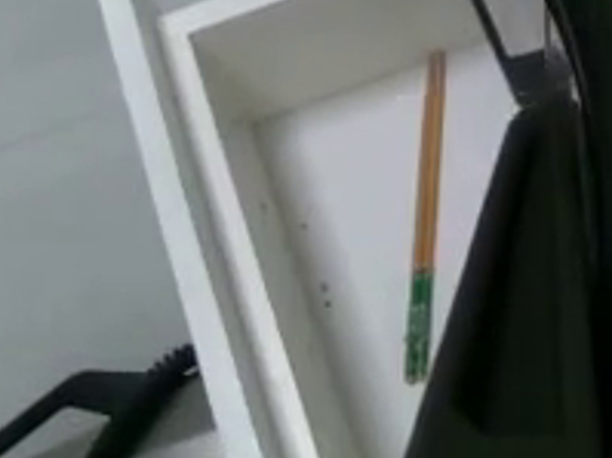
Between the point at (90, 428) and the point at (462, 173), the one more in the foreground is the point at (462, 173).
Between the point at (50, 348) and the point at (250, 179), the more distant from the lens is the point at (50, 348).
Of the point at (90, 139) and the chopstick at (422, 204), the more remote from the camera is the point at (90, 139).
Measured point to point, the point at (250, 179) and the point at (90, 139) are 58.4 centimeters apart.
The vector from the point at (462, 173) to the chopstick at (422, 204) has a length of 3.5 centimeters.
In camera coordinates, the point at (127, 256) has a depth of 115.8 centimeters.
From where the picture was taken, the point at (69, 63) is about 124.4 centimeters away.
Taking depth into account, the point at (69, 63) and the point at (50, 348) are 33.0 centimeters apart.
